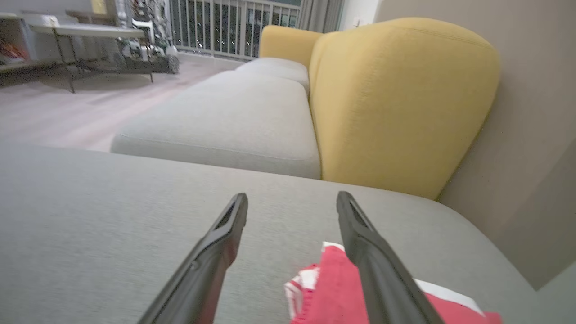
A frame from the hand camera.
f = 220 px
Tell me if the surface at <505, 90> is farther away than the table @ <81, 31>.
no
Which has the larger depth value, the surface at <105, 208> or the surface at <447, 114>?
the surface at <447, 114>
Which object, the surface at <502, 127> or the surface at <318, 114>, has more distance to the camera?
the surface at <318, 114>
